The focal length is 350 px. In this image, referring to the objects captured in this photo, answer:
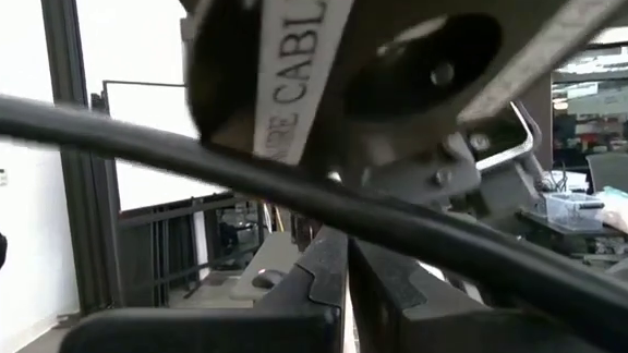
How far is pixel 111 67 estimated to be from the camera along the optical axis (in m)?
2.663

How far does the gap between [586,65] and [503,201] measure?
3824mm

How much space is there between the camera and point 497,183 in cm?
16.9

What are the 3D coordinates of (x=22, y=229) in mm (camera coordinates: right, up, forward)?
(-2043, -371, 2433)

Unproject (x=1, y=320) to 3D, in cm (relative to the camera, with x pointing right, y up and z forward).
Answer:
(-209.0, -96.6, 233.0)

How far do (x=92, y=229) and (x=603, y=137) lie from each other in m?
3.856

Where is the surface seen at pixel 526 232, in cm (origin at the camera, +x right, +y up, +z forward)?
(139.0, -36.8, 229.2)

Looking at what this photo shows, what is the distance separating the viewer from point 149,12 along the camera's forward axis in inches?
115.49

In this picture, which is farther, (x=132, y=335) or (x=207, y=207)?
(x=207, y=207)

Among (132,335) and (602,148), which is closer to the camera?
(132,335)

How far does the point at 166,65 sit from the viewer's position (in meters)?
3.051

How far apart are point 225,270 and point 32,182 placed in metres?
1.715

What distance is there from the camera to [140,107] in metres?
2.471

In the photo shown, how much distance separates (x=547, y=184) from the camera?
83.65 inches

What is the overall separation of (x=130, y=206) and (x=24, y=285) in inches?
37.86

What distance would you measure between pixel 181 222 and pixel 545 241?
2.649m

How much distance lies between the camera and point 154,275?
268.2cm

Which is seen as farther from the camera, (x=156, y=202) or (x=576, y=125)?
(x=576, y=125)

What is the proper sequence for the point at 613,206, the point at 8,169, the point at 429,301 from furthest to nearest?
the point at 8,169, the point at 613,206, the point at 429,301

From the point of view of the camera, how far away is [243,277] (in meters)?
1.018

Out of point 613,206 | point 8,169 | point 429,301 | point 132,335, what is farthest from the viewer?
point 8,169

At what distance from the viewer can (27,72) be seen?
2368mm

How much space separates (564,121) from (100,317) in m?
3.849
